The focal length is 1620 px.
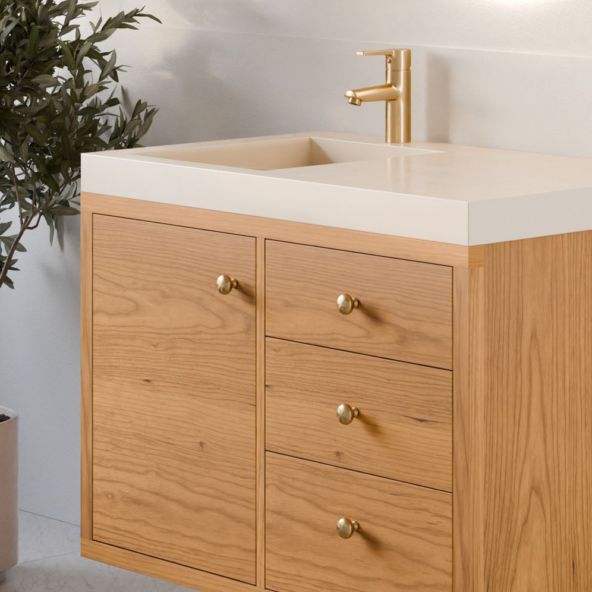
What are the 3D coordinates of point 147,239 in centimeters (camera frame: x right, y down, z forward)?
(-23, -9, 253)

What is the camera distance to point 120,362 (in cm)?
260

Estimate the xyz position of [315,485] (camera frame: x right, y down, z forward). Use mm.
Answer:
(28, 269, 2321)

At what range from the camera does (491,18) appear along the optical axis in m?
2.65

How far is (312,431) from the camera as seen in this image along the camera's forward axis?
7.59 ft

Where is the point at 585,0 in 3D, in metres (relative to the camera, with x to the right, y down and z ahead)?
(0.46, -0.47, 2.51)

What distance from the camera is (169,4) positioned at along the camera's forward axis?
3237mm

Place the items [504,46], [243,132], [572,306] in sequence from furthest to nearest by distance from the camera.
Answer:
[243,132] > [504,46] > [572,306]

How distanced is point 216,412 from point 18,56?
0.89 meters

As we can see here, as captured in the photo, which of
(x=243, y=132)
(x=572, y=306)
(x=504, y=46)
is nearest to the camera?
(x=572, y=306)

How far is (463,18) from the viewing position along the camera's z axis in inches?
106

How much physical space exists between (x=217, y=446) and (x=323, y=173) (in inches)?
17.7

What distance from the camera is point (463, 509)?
83.5 inches

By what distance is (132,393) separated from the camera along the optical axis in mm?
2585

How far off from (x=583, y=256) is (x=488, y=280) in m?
0.18

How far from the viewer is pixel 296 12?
299 cm

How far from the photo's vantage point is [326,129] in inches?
117

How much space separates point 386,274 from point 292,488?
377mm

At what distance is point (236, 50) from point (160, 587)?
1039 millimetres

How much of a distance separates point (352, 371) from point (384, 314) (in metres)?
0.11

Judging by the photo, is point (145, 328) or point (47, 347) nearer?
point (145, 328)

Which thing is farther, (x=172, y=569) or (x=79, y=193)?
(x=79, y=193)
